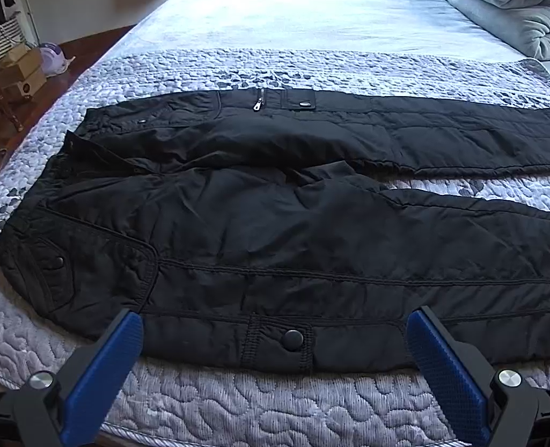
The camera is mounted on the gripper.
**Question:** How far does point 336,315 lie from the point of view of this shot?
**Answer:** 265 mm.

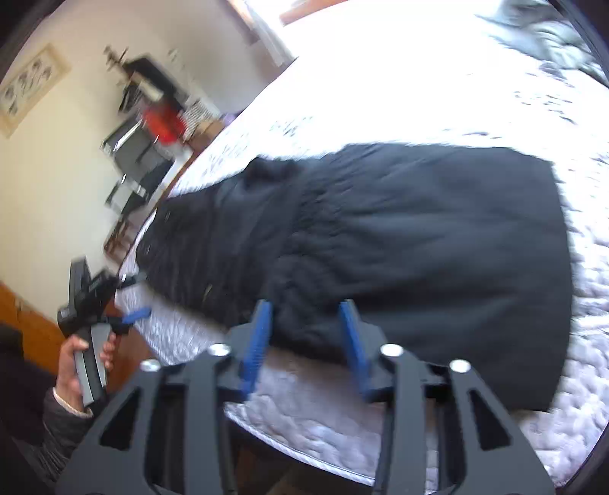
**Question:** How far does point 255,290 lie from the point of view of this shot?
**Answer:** 212 mm.

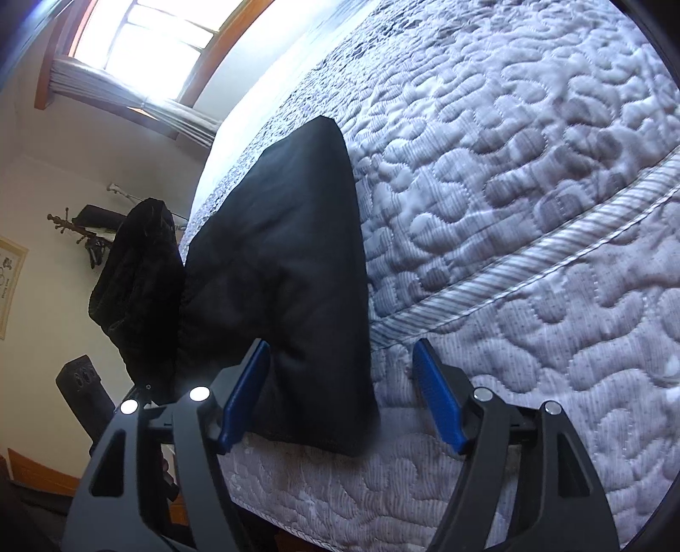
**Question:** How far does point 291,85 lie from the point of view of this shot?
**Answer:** 573 mm.

